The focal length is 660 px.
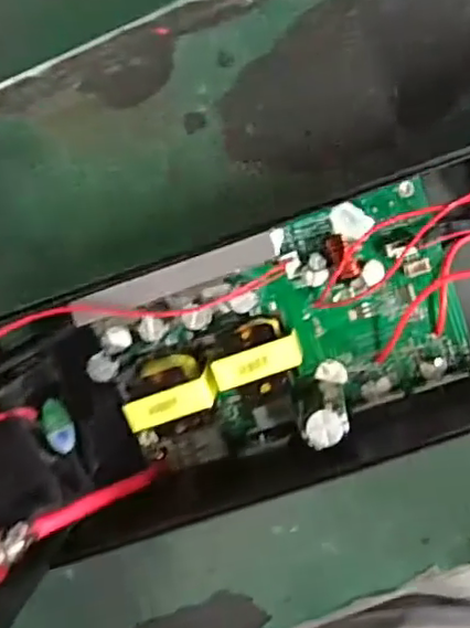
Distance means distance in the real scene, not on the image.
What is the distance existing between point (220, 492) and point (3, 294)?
13.3cm

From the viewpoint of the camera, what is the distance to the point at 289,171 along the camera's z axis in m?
0.29

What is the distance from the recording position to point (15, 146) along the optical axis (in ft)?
0.97

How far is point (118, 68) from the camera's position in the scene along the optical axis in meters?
0.28

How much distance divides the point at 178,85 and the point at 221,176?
4.1cm

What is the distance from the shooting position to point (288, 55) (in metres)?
0.27

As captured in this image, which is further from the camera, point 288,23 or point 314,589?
point 314,589

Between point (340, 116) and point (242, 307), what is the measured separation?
9.3cm

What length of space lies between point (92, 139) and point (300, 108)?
0.299 feet

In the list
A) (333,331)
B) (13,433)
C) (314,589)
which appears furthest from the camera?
(314,589)

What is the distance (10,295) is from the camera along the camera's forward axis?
0.31 meters

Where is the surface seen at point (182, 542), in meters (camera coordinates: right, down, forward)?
(-0.025, 0.110, 0.318)

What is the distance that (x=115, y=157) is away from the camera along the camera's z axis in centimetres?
29.4

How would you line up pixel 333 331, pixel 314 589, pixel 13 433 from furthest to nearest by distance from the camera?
pixel 314 589
pixel 333 331
pixel 13 433

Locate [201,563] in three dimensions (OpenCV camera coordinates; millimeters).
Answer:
(-16, 120, 317)

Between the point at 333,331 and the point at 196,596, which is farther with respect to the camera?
the point at 196,596

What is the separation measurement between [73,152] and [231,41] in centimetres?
8.3

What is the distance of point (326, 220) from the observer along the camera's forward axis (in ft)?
0.90

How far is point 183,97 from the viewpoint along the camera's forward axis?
0.934ft

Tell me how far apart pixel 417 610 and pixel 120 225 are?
0.30 m

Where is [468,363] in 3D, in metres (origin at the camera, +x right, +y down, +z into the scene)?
(0.101, 0.021, 0.274)

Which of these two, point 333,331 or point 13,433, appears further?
point 333,331

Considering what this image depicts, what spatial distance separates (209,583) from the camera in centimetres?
31.6
